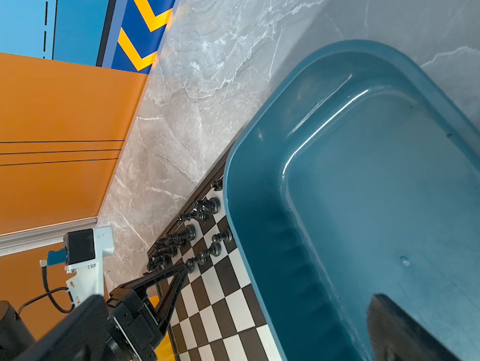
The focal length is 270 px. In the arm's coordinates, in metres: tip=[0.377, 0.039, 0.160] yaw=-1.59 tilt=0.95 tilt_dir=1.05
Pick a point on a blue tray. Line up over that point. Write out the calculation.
Blue tray: at (373, 198)
Where the gripper would land: (392, 224)
Error right in the image ~ -0.013 m
Error up in the image ~ 0.015 m
Image right, in the arm's axes = (cos(yaw), sin(yaw)) = (cos(-1.59), sin(-1.59)) = (-0.019, -1.000)
Image up, in the arm's axes = (-sin(yaw), cos(yaw)) = (1.000, -0.019)
Move = error right * image right + error up * image up = -0.013 * (-0.019, -1.000) + 0.015 * (1.000, -0.019) = (0.015, 0.013) m
Target = tip + move = (0.377, 0.039) + (0.015, 0.013) = (0.392, 0.052) m
Distance to move = sqrt(0.015**2 + 0.013**2) = 0.01985 m
Lined up before the move (within 0.02 m)? 0.01985 < 0.02, so yes
